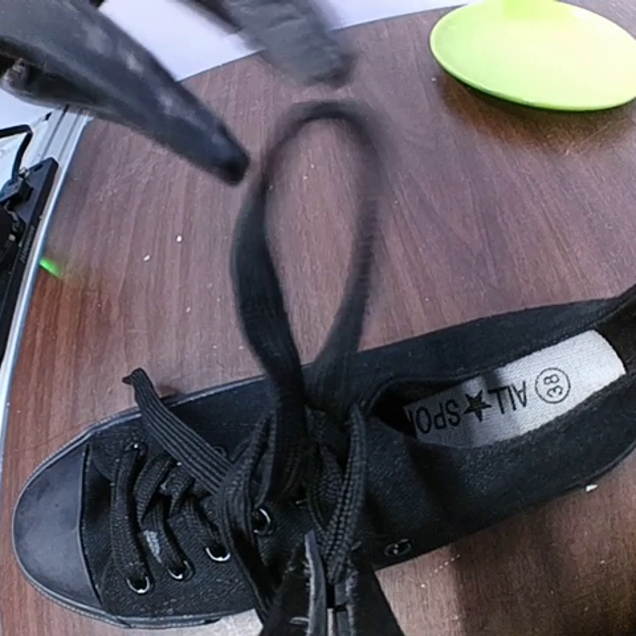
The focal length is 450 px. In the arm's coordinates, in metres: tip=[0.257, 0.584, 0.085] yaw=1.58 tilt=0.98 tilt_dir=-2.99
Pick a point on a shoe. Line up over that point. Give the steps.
Shoe: at (261, 493)
Spot straight below the gripper: (369, 558)
Error right in the picture ≈ -0.020 m
Error up in the picture ≈ 0.016 m
Picture right, in the arm's axes = (cos(yaw), sin(yaw)) = (cos(1.58), sin(1.58)) = (-0.009, 1.000)
Picture up, in the arm's axes = (-sin(yaw), cos(yaw)) = (-1.000, -0.009)
Move = error right · picture right + error up · picture up = -0.020 · (-0.009, 1.000) + 0.016 · (-1.000, -0.009) = (-0.016, -0.020) m
Target = tip + move = (0.257, 0.584) + (-0.016, -0.020) = (0.241, 0.564) m
Length of the move = √((-0.016)² + (-0.020)²) = 0.026 m
Lined up to begin with (within 0.02 m)? 0.026 ≥ 0.02, so no
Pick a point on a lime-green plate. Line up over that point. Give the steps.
Lime-green plate: at (547, 53)
Spot straight below the gripper: (369, 558)
Error right in the picture ≈ 0.152 m
Error up in the picture ≈ 0.283 m
Picture right, in the arm's axes = (cos(yaw), sin(yaw)) = (cos(1.58), sin(1.58)) = (-0.009, 1.000)
Picture up, in the arm's axes = (-sin(yaw), cos(yaw)) = (-1.000, -0.009)
Move = error right · picture right + error up · picture up = 0.152 · (-0.009, 1.000) + 0.283 · (-1.000, -0.009) = (-0.284, 0.149) m
Target = tip + move = (0.257, 0.584) + (-0.284, 0.149) = (-0.027, 0.733) m
Length of the move = √((-0.284)² + 0.149²) = 0.321 m
Lined up to begin with (within 0.02 m)? 0.321 ≥ 0.02, so no
